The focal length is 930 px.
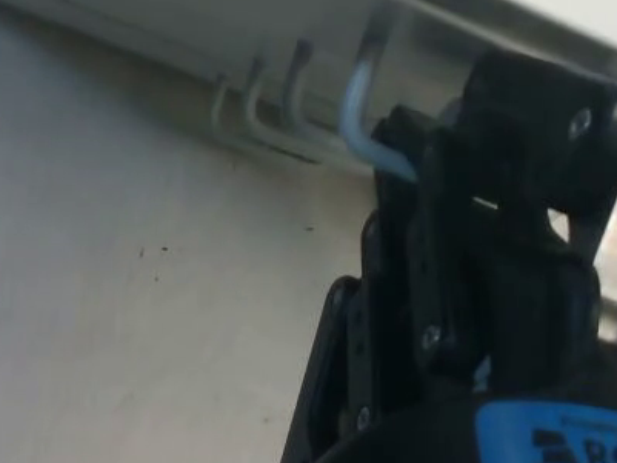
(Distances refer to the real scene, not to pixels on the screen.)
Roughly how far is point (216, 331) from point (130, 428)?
7.2 centimetres

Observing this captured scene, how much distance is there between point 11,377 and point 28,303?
4.1 centimetres

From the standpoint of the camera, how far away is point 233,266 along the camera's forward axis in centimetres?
52.2

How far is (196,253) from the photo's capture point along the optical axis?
517 millimetres

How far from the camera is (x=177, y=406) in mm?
522

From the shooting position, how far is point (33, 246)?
0.496 metres

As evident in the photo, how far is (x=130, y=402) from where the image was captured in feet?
1.690

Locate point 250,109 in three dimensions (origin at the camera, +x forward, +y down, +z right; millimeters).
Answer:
(476, -61, -30)

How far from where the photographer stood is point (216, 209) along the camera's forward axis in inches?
20.36

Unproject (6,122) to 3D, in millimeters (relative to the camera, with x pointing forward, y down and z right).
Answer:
(488, -56, -156)

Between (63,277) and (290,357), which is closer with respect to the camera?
(63,277)

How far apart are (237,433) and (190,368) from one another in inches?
1.87

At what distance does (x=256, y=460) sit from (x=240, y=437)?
0.017 m

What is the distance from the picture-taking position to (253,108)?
0.479 metres

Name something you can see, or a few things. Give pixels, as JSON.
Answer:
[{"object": "top handle", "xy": [353, 114]}]

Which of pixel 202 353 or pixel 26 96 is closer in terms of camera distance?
pixel 26 96

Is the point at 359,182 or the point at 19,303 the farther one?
the point at 359,182

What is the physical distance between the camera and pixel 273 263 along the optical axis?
1.731ft
